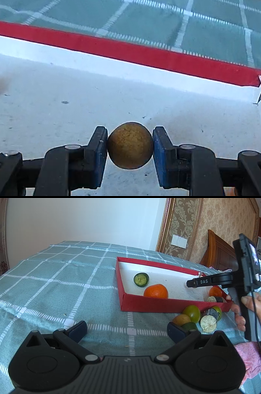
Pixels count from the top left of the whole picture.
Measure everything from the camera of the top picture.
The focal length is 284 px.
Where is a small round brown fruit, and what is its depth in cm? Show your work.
Pixel: (130, 152)
Edges: (127, 122), (133, 169)
Apparent size = √((133 − 127)² + (169 − 122)²) = 47 px
Real size ≈ 2.1 cm
Distance from the camera = focal length × real size ÷ apparent size = 284 × 2.1 ÷ 47 = 12.7 cm
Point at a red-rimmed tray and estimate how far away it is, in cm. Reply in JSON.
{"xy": [94, 41], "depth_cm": 24.9}
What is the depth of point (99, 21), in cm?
35.3
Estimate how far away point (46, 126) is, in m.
0.20
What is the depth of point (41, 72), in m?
0.25
